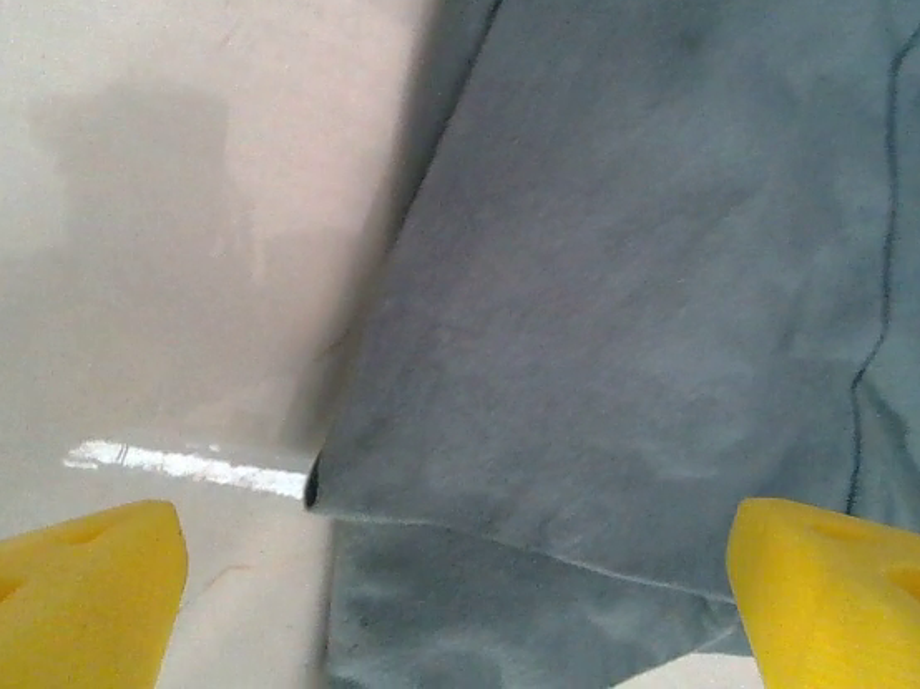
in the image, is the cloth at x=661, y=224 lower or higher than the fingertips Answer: Higher.
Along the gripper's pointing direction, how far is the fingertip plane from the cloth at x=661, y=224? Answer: 0.097 m.
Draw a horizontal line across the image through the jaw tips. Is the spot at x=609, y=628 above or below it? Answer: Below.
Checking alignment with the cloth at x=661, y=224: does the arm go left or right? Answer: Right.
